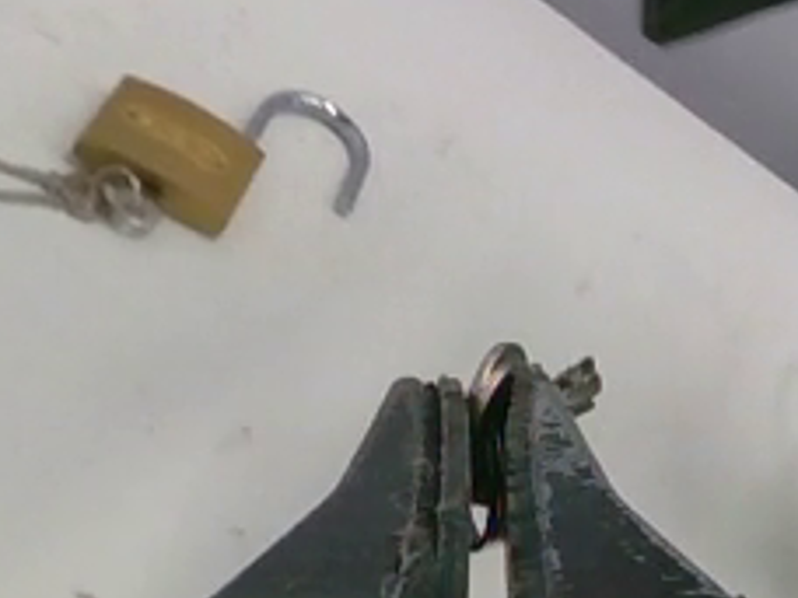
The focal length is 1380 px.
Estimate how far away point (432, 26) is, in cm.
73.1
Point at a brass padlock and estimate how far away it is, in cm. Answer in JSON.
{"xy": [190, 159], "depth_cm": 54.5}
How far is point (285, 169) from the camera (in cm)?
59.7
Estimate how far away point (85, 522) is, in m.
0.435
